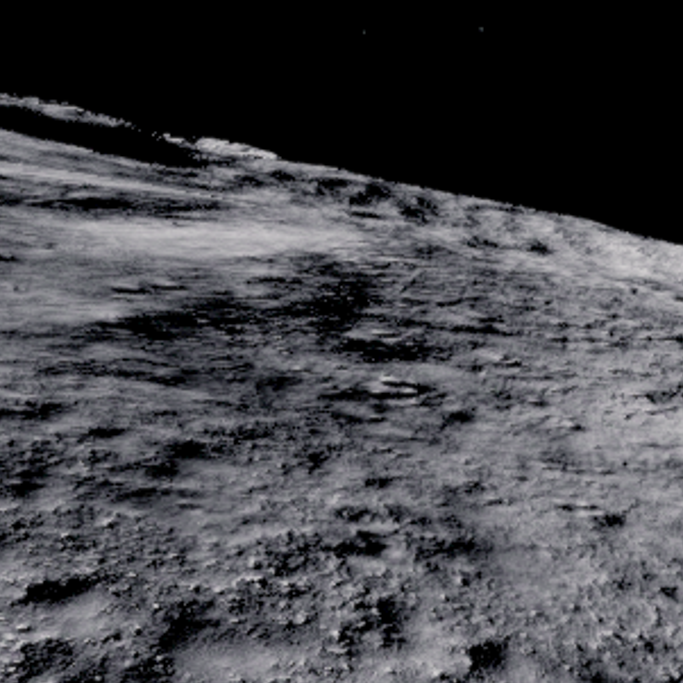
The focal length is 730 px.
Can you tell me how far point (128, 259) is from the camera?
2386 cm

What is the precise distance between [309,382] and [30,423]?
707 cm

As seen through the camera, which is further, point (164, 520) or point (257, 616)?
point (164, 520)

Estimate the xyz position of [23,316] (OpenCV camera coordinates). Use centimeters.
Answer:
(-677, -61, 1536)

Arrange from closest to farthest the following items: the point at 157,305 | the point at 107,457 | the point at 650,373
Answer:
the point at 107,457, the point at 157,305, the point at 650,373

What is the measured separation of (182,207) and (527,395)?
30356 mm

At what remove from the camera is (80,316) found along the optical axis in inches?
650

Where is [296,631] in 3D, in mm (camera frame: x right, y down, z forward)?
(-437, 2569, 7269)

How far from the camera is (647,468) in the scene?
16.2 m

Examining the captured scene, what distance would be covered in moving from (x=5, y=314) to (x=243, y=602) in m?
10.3

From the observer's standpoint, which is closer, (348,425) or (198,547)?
(198,547)

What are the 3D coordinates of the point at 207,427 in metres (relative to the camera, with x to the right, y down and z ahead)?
(-2.19, 1.29, 12.16)

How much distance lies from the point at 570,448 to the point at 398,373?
176 inches

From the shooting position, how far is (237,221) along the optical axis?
139 feet

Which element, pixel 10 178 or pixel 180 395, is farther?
pixel 10 178

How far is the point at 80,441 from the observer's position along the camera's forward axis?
10.1 metres

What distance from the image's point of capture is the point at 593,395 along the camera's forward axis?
21199 mm

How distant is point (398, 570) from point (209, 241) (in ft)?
83.0

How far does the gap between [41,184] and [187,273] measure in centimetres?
2364

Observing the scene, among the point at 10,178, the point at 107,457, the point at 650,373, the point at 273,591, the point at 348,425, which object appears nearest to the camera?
the point at 273,591

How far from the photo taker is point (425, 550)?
9.84 meters

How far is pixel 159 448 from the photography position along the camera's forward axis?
10.7m

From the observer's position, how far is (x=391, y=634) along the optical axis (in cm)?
769
